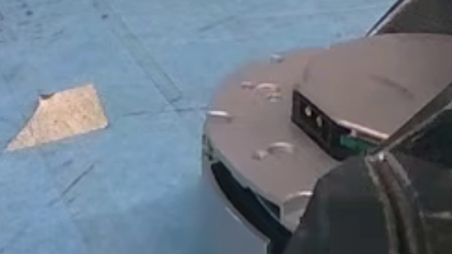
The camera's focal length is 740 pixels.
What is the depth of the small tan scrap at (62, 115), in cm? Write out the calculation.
Physical span ≈ 2.3 cm
Edges: (23, 126), (103, 104)
Span in pixels = √((103 - 23)² + (126 - 104)²) = 83 px
Depth = focal length · physical span / span in pixels = 740 · 2.3 / 83 = 20.5 cm
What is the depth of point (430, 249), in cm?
7.4
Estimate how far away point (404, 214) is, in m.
0.081
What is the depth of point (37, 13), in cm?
26.4
